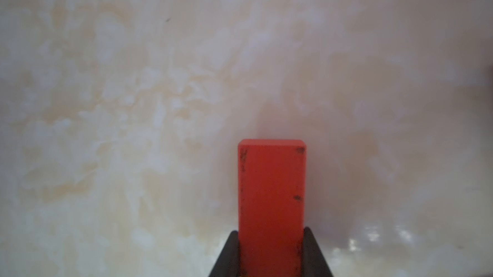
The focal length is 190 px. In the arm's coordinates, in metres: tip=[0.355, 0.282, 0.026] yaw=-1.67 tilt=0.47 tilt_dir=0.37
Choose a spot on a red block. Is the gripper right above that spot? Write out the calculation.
Red block: pixel (270, 198)
Where the gripper would land: (265, 240)
Offset right in the picture ≈ 0.005 m
Offset up in the picture ≈ 0.028 m
Picture right, in the arm's axes = (cos(yaw), sin(yaw)) = (cos(-1.67), sin(-1.67)) = (-0.099, -0.995)
Picture up, in the arm's axes = (-sin(yaw), cos(yaw)) = (0.995, -0.099)
Move = offset right · picture right + offset up · picture up = 0.005 · (-0.099, -0.995) + 0.028 · (0.995, -0.099) = (0.027, -0.008) m
Goal = tip + move = (0.355, 0.282) + (0.027, -0.008) = (0.382, 0.274) m
Distance to move = √(0.027² + (-0.008)²) = 0.028 m
Lined up (within 0.02 m)? 0.028 ≥ 0.02, so no
